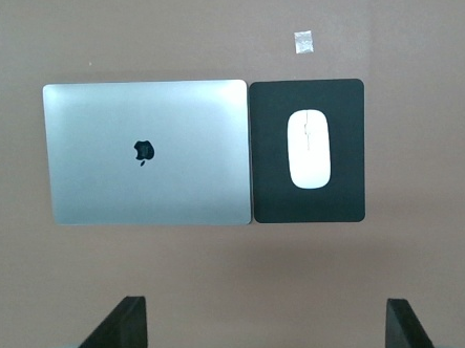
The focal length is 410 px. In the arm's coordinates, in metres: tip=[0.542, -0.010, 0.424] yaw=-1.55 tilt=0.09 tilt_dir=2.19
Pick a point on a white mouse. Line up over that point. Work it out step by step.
White mouse: at (307, 124)
Spot straight below the gripper: (307, 156)
Gap right in the picture ≈ -0.001 m
Gap up in the picture ≈ 0.046 m
Picture right, in the arm's axes = (cos(yaw), sin(yaw)) = (cos(-1.55), sin(-1.55)) = (0.021, -1.000)
Picture up, in the arm's axes = (-sin(yaw), cos(yaw)) = (1.000, 0.021)
Move = gap right * picture right + gap up * picture up = -0.001 * (0.021, -1.000) + 0.046 * (1.000, 0.021) = (0.046, 0.002) m
Goal = tip + move = (0.542, -0.010) + (0.046, 0.002) = (0.588, -0.008) m
Length of the move = sqrt(0.046^2 + 0.002^2) = 0.046 m
Lined up to begin with (within 0.02 m)? 0.046 >= 0.02, so no
